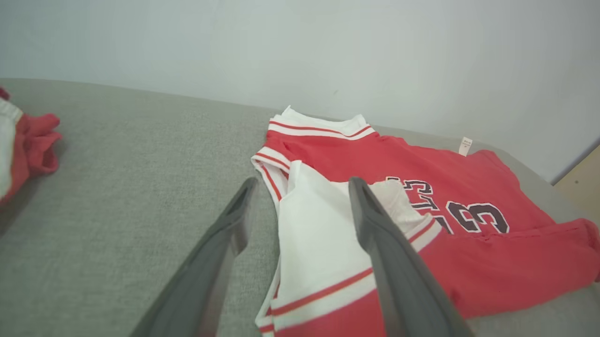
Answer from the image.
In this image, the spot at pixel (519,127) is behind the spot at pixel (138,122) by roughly 19.4 in.
